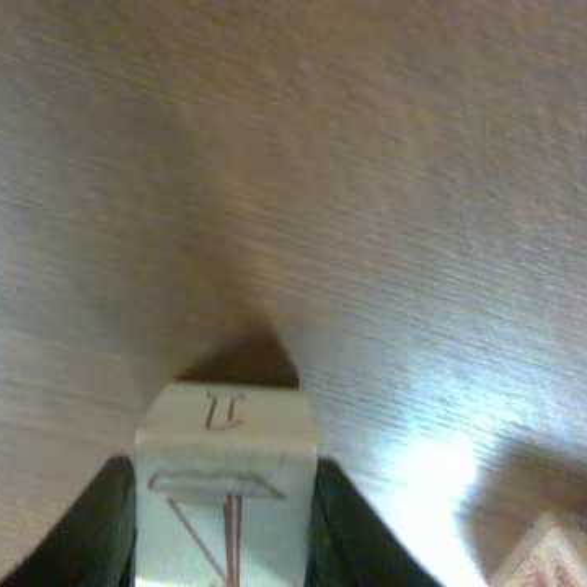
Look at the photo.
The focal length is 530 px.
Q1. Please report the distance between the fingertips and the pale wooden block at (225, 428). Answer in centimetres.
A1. 1.4 centimetres

